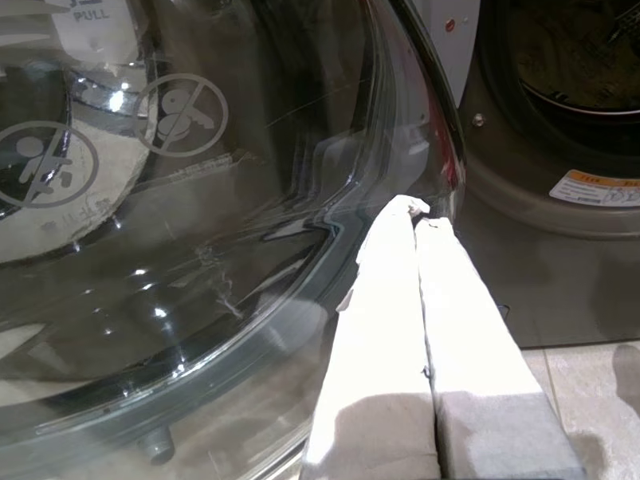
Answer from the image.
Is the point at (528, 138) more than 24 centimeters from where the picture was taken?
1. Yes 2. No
1.

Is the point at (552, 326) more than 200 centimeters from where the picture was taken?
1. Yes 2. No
2.

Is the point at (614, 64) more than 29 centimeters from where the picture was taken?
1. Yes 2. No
1.

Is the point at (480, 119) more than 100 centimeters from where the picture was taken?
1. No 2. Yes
1.

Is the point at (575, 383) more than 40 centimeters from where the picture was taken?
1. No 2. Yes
2.

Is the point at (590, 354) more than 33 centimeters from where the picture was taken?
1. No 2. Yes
2.

